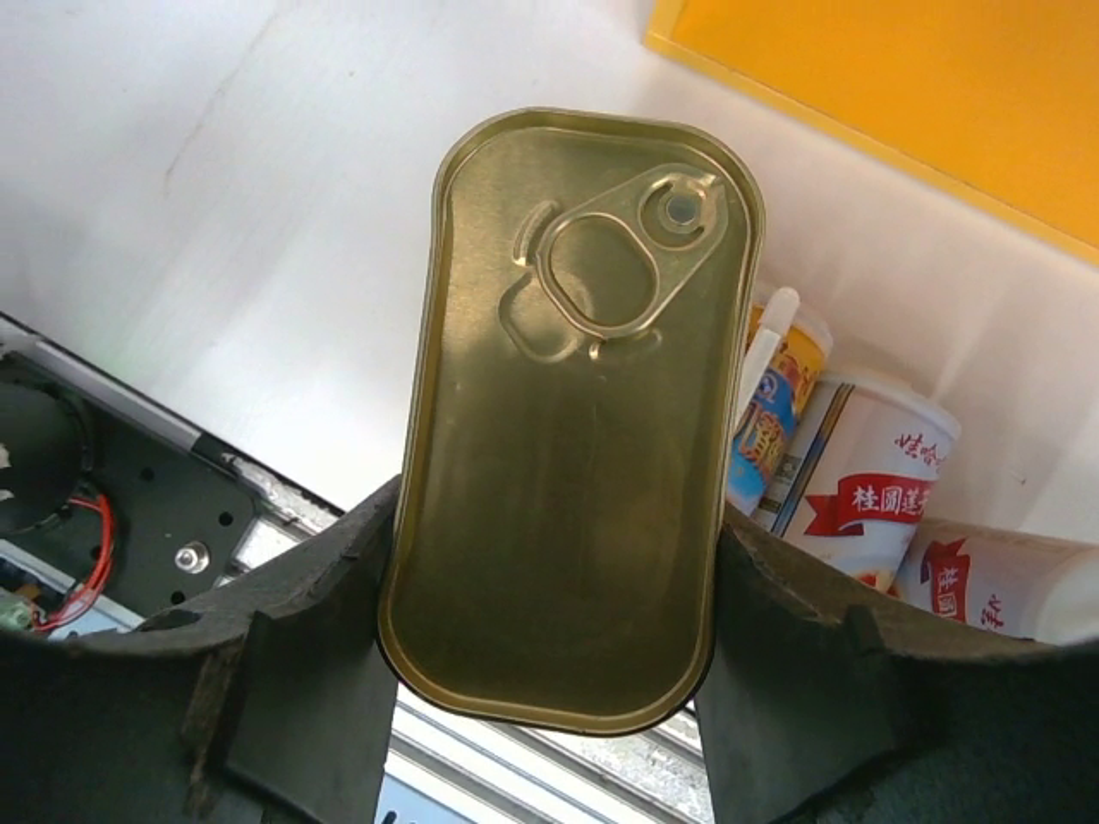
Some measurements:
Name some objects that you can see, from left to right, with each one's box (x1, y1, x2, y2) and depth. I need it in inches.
orange box: [646, 0, 1099, 263]; 13.2 in
blue yellow can: [728, 287, 833, 515]; 10.4 in
white red can: [754, 373, 960, 591]; 10.3 in
white red can: [895, 520, 1099, 644]; 8.8 in

